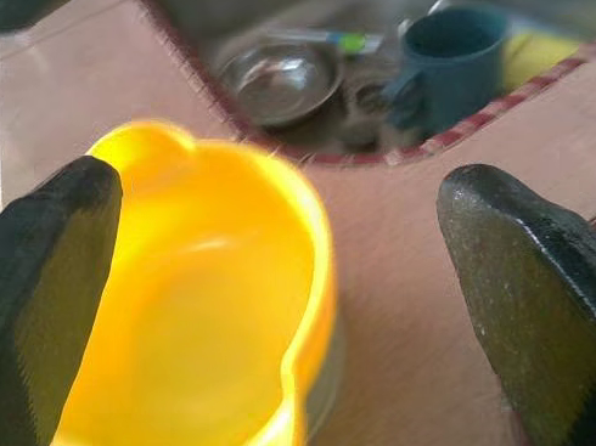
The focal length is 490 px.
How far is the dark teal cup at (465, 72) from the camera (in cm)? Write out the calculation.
Actual span ≈ 7.7 cm
Edge pixels: (402, 65), (501, 76)
Apparent span = sqrt((501 - 402)^2 + (76 - 65)^2) = 100 px
Depth = focal length * actual span / apparent span = 490 * 7.7 / 100 = 37.7 cm
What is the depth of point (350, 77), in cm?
54.2
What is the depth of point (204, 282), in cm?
19.4
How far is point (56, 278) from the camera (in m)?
0.07
